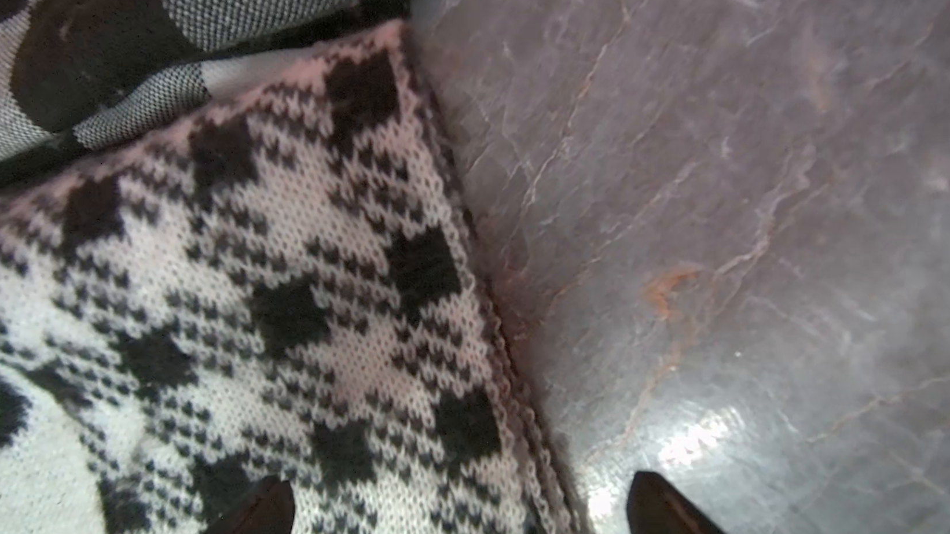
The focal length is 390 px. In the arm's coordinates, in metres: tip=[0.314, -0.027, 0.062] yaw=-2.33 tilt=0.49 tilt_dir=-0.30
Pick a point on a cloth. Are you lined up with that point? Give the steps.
Cloth: pixel (185, 323)
Going straight down, the gripper lands at: (482, 438)
Gap right in the picture ≈ -0.091 m
Gap up in the picture ≈ 0.036 m
Picture right, in the arm's axes = (cos(yaw), sin(yaw)) = (cos(-2.33), sin(-2.33)) = (-0.688, -0.725)
Picture up, in the arm's axes = (-sin(yaw), cos(yaw)) = (0.725, -0.688)
Move = gap right × picture right + gap up × picture up = -0.091 × (-0.688, -0.725) + 0.036 × (0.725, -0.688) = (0.089, 0.041) m
Target = tip + move = (0.314, -0.027) + (0.089, 0.041) = (0.403, 0.014) m
Distance to move = √(0.089² + 0.041²) = 0.098 m
Lined up (within 0.02 m)? 0.098 ≥ 0.02, so no
